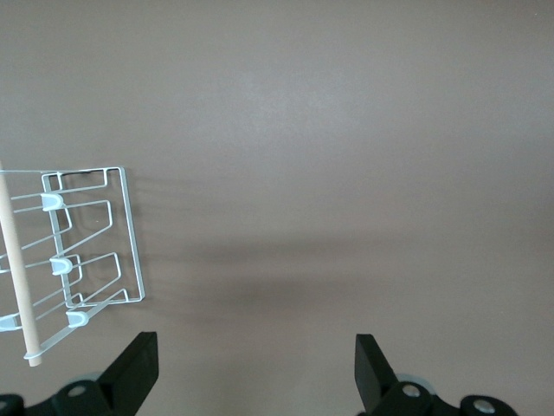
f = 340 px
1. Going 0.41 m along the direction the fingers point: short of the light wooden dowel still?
No
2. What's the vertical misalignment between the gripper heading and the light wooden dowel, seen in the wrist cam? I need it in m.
0.040 m up in the tool frame.
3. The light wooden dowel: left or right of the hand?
Hmm, left.
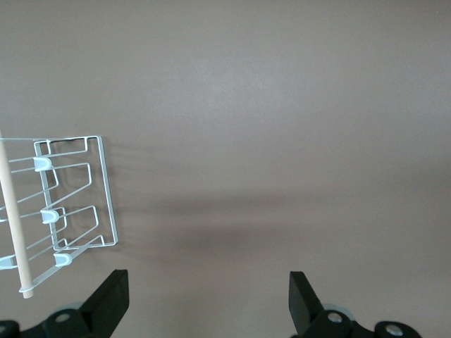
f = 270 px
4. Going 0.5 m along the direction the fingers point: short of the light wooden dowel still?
No
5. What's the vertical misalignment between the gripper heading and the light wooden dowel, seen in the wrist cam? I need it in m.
0.040 m up in the tool frame.
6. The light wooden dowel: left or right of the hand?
Hmm, left.
